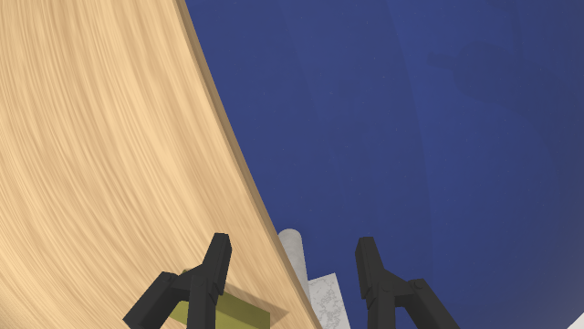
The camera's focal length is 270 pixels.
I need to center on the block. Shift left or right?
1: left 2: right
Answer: 1
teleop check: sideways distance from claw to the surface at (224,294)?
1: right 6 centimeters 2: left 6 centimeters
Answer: 2
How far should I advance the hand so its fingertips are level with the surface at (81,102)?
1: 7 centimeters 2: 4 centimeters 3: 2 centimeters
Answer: 1
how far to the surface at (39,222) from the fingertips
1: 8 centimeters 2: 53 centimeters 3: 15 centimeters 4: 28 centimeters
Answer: 4
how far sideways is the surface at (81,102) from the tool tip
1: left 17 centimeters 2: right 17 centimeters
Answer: 1
